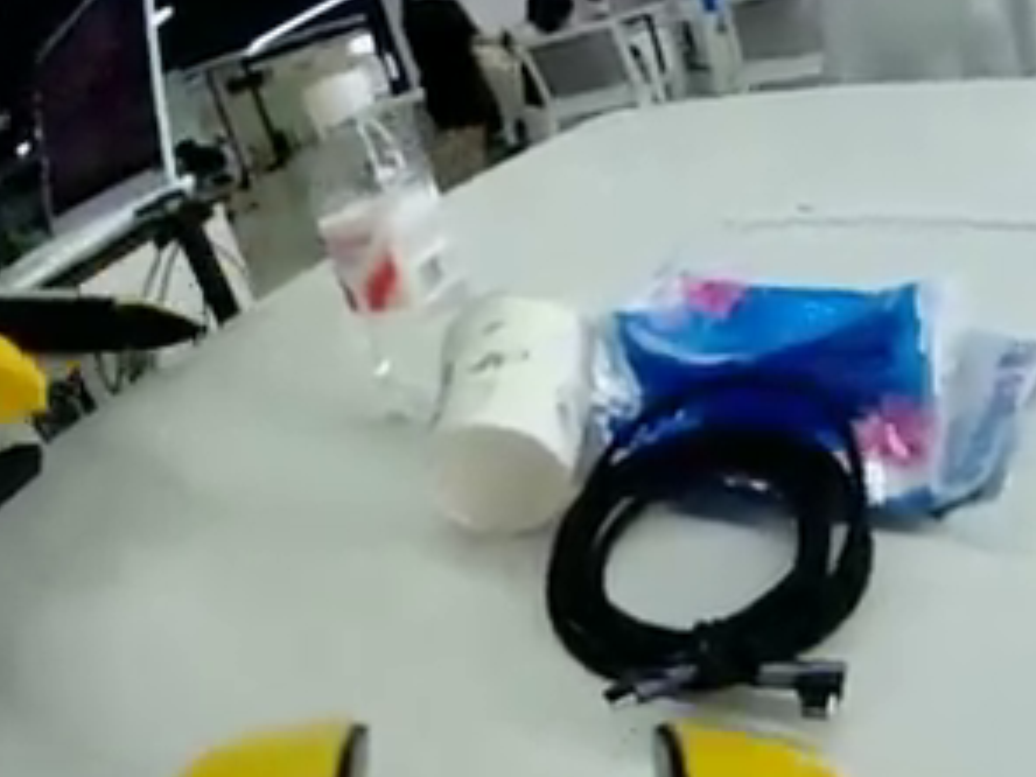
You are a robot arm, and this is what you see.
The white paper cup near [516, 351] measures 5.3 cm across.
The white paper cup near [516, 351] lies at roughly 27.6 cm from the camera.
End to end, the white paper cup near [516, 351] spans about 9.5 cm.
